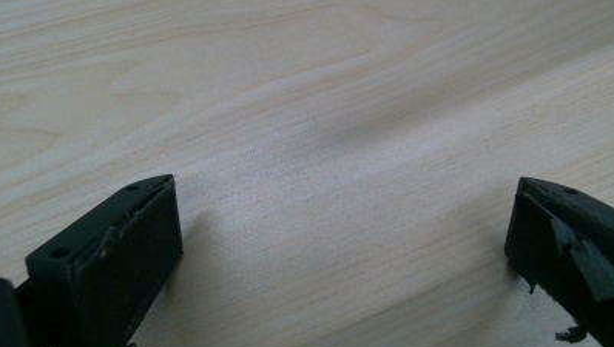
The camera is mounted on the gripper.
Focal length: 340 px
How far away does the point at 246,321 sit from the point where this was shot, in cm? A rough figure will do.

Estimated at 10 cm.

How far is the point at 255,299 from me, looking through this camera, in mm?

It's 99 mm away.

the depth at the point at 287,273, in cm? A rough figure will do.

The depth is 10 cm.

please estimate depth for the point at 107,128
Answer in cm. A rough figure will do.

Somewhere near 12 cm.

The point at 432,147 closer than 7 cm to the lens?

no

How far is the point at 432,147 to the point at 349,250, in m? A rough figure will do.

Approximately 0.05 m.

